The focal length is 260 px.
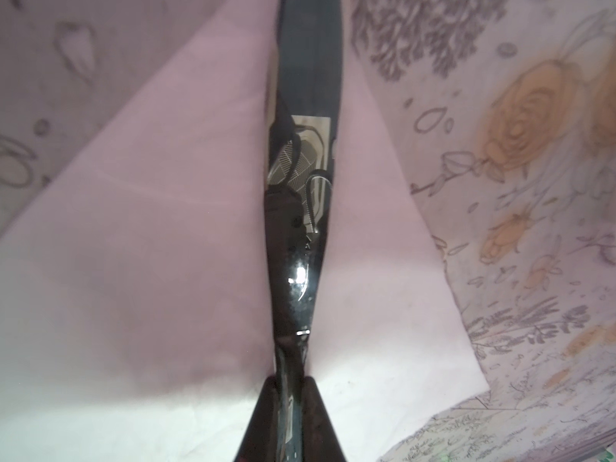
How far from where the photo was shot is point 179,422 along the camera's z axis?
8.5 centimetres

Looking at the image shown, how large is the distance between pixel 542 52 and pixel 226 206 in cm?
8.6

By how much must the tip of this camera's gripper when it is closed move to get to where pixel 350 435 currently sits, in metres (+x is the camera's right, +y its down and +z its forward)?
(0.029, 0.044, 0.040)

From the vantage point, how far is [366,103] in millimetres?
60

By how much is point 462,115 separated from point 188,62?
0.07m

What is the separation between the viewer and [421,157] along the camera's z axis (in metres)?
0.07

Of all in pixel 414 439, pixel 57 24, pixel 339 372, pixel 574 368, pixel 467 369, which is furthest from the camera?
pixel 574 368

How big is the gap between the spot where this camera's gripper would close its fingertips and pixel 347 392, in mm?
33

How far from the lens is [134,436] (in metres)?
0.08

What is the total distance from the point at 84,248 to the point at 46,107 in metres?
0.03

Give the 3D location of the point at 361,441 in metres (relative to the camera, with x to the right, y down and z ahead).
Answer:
(0.029, 0.108, 0.140)

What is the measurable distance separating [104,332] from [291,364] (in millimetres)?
56

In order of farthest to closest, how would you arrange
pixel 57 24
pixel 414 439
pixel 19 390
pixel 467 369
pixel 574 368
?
pixel 574 368 → pixel 414 439 → pixel 467 369 → pixel 19 390 → pixel 57 24

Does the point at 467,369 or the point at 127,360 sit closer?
the point at 127,360

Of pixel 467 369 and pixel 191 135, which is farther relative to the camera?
pixel 467 369

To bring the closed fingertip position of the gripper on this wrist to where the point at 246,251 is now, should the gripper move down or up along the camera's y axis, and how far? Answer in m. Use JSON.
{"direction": "up", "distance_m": 0.049}

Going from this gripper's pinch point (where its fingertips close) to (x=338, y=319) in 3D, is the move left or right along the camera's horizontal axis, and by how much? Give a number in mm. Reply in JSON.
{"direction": "right", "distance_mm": 17}

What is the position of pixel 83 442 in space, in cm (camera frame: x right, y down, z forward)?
(-7.2, 6.3, 7.5)

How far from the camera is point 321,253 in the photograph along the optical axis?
2.88 inches

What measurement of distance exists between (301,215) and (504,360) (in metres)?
0.16

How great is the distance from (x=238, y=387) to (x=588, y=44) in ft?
0.45

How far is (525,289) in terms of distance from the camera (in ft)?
0.40

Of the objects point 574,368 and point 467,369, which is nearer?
point 467,369

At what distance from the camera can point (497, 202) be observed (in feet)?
0.29

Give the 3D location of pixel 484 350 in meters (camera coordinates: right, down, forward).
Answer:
(0.091, 0.058, 0.139)

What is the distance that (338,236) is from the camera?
73mm

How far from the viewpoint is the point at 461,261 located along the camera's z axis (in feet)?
0.32
